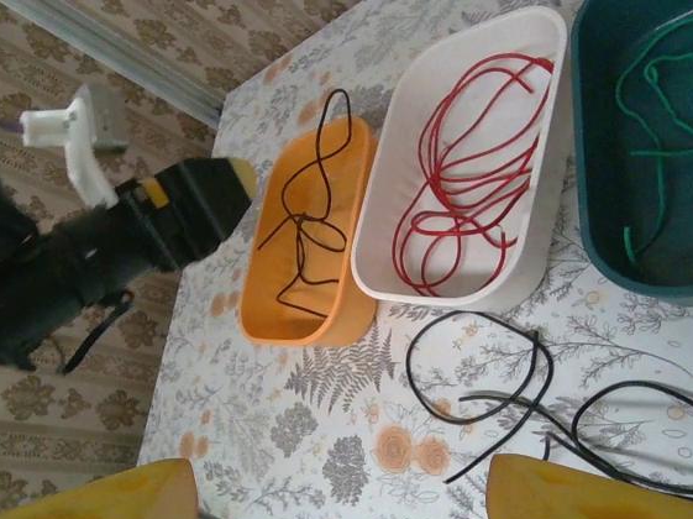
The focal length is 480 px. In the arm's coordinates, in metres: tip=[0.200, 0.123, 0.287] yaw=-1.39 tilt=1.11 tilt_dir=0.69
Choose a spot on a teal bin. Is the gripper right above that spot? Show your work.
Teal bin: pixel (660, 188)
Where the gripper would land: (683, 506)
Error right in the picture ≈ 0.046 m (measured in the arm's xy plane; from this camera angle, the point appears left of the landing spot)
Error up in the picture ≈ 0.191 m
Picture right, in the arm's axes = (cos(yaw), sin(yaw)) = (cos(-1.39), sin(-1.39)) = (0.180, -0.984)
Picture up, in the arm's axes = (-sin(yaw), cos(yaw)) = (0.984, 0.180)
Move = error right × picture right + error up × picture up = 0.046 × (0.180, -0.984) + 0.191 × (0.984, 0.180) = (0.196, -0.011) m
Target = tip + move = (0.200, 0.123) + (0.196, -0.011) = (0.396, 0.112) m
Length of the move = √(0.196² + (-0.011)²) = 0.196 m
Lined up (within 0.02 m)? 0.196 ≥ 0.02, so no
